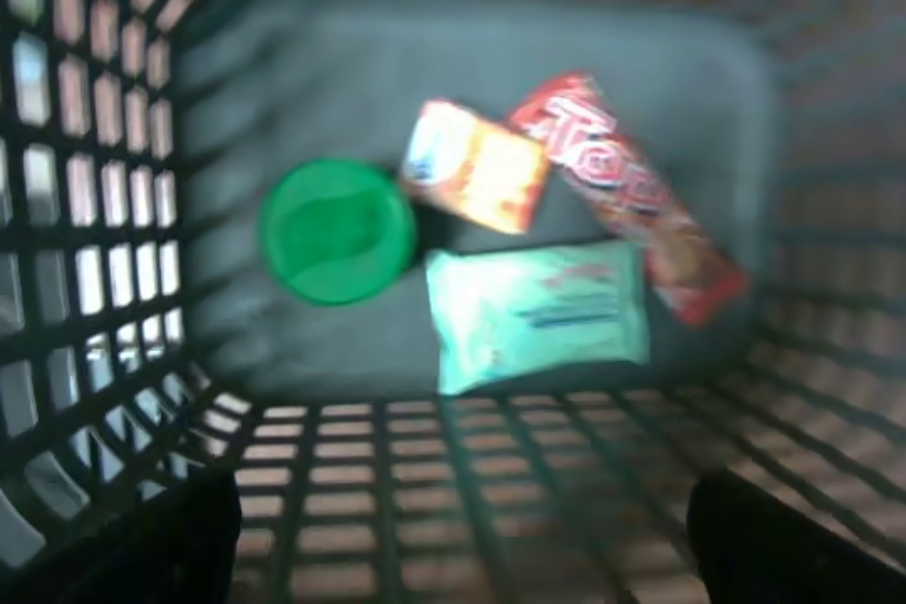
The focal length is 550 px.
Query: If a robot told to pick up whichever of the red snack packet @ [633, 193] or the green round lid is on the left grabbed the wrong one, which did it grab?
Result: the red snack packet
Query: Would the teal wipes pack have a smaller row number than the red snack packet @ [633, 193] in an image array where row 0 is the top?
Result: no
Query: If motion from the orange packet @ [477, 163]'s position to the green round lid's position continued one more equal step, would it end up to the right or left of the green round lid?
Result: left
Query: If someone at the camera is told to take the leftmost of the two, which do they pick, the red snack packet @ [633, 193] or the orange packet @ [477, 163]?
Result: the orange packet
